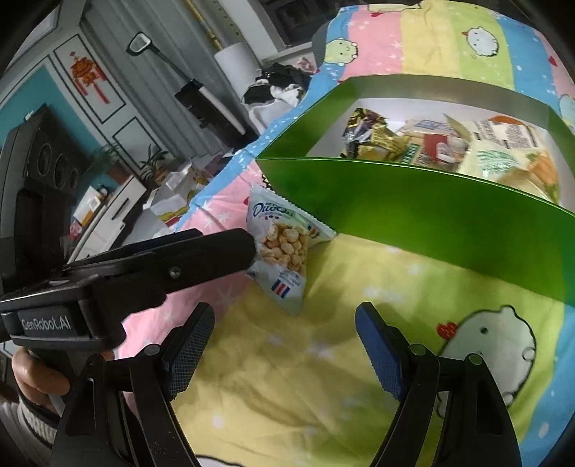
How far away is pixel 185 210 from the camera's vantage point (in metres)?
0.80

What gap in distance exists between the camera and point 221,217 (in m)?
0.23

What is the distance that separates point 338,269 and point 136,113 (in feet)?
7.81

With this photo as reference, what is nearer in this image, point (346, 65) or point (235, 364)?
point (235, 364)

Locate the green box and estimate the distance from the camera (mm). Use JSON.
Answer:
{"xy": [431, 223], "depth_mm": 103}

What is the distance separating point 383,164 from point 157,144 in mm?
2353

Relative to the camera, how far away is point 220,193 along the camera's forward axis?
261 millimetres

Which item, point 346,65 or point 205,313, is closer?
point 205,313

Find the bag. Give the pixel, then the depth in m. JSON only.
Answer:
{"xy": [284, 248], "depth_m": 0.140}

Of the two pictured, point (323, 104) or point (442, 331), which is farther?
point (323, 104)

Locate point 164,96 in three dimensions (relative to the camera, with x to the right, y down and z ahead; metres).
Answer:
(-0.956, -1.179, 1.264)

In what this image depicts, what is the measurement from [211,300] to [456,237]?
0.19m

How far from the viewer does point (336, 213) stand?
153 millimetres

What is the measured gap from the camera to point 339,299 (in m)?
0.14

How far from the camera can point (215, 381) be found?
0.13 m

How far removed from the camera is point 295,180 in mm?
146

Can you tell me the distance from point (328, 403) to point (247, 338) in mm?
75

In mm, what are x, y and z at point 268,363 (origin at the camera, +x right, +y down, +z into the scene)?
(-11, 77, 131)

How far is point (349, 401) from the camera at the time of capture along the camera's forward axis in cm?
9.8
